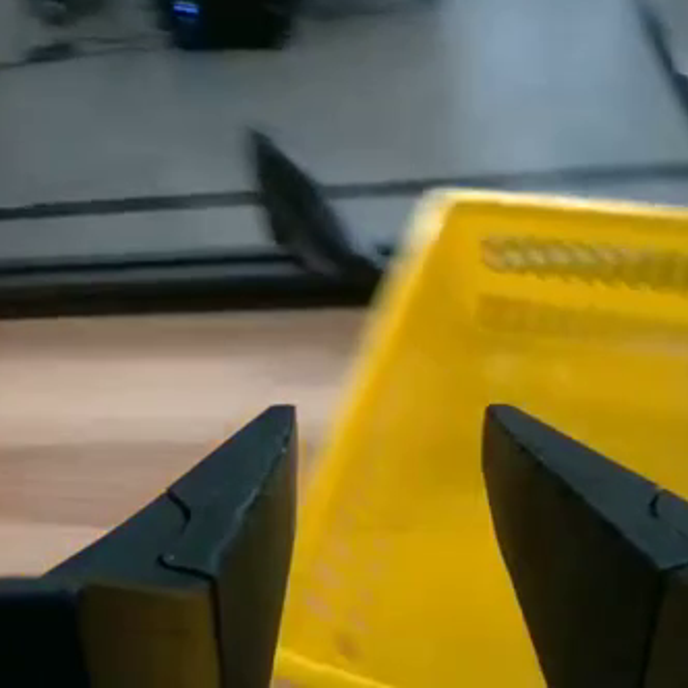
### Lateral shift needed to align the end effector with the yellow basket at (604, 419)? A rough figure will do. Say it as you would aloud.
right by seven centimetres

